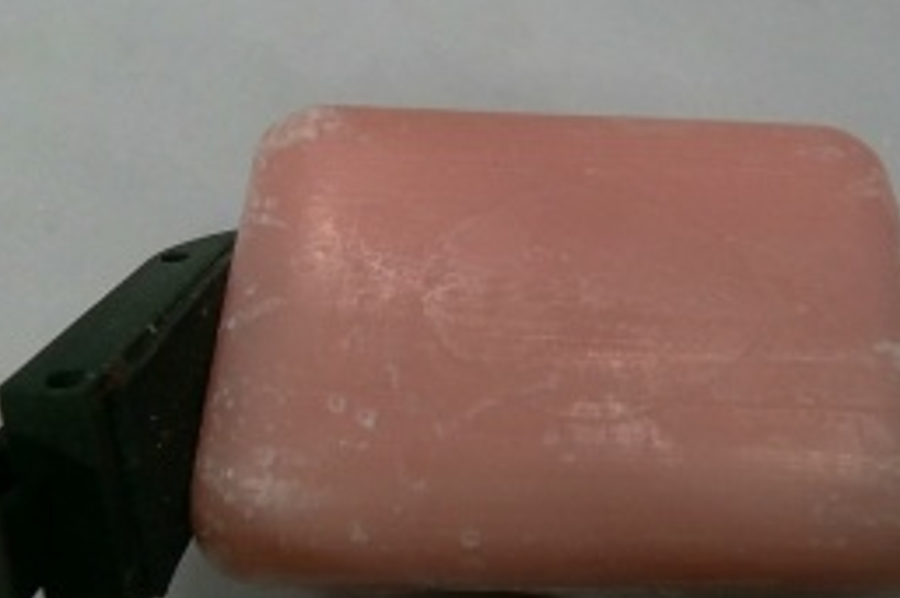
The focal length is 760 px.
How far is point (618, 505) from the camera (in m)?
0.065
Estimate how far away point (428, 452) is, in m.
0.067
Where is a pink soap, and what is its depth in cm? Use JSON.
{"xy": [579, 379], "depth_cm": 7.0}
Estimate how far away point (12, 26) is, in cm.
13.3
